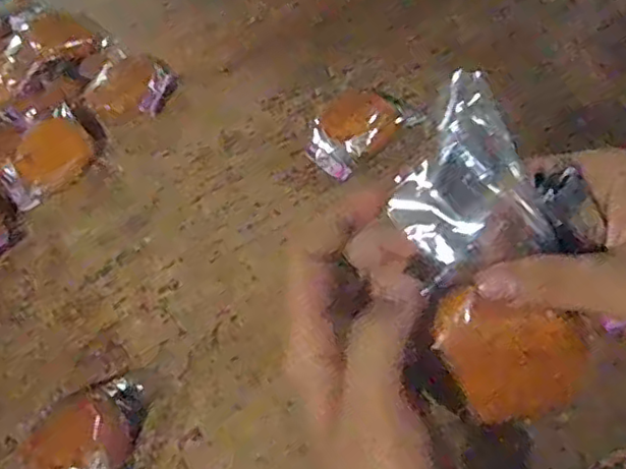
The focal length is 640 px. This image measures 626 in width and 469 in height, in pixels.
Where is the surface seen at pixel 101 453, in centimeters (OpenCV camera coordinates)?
(-16.3, 16.5, 53.7)

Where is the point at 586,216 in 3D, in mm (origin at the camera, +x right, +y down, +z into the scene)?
(117, -9, 269)

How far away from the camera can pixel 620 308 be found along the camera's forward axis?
264 mm

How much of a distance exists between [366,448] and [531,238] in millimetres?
109

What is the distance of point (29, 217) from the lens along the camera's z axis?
0.68m

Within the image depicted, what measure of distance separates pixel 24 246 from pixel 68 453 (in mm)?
229

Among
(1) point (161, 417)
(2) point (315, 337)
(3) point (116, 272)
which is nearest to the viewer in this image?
(2) point (315, 337)

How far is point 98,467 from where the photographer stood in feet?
1.75

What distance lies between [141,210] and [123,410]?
204 millimetres

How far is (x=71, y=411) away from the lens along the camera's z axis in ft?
1.88

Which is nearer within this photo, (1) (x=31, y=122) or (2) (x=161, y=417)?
(2) (x=161, y=417)

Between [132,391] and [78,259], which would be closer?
[132,391]

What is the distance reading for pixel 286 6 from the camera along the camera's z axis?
778 mm

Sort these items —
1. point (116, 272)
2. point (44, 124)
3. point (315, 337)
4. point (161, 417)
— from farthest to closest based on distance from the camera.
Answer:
1. point (44, 124)
2. point (116, 272)
3. point (161, 417)
4. point (315, 337)

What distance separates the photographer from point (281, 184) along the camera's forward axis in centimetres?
64.2

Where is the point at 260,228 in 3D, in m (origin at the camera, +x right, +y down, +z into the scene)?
(-0.049, -0.009, 0.622)

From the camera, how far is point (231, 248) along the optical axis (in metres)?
0.62

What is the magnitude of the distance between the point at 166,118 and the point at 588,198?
54.1 cm

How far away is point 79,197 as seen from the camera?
68.5 centimetres

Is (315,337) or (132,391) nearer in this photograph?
(315,337)

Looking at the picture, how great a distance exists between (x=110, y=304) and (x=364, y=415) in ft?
1.42

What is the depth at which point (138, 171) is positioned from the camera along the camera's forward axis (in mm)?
688

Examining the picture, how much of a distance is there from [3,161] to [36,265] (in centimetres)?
13.3
